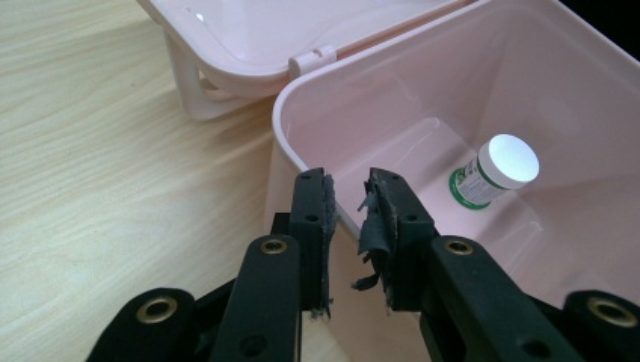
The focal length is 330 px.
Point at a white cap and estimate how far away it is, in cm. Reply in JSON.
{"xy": [507, 159], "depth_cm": 23.3}
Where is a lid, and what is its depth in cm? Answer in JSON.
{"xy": [243, 35], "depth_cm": 18.3}
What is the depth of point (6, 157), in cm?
21.6
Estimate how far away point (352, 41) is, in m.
0.16
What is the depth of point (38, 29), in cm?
26.9
